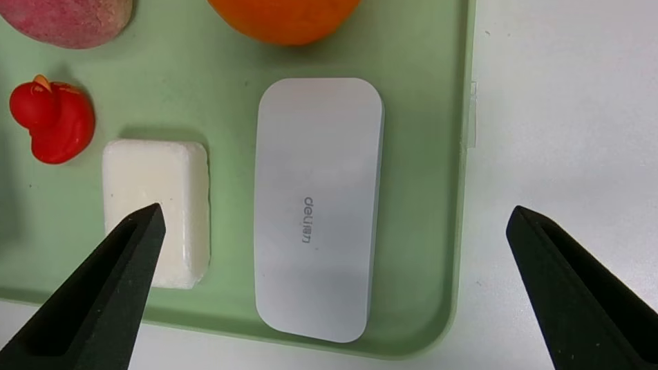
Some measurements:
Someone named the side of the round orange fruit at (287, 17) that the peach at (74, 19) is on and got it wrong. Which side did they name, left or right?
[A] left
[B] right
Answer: [B] right
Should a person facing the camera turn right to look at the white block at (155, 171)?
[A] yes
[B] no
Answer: [A] yes
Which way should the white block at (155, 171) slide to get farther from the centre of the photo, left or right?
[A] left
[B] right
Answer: [A] left
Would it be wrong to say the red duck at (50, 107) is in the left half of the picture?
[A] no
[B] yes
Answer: [A] no
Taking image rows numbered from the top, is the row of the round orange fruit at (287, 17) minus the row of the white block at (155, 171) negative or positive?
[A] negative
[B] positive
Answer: [A] negative
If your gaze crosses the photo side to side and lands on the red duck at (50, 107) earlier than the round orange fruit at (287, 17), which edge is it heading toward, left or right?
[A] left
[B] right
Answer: [B] right
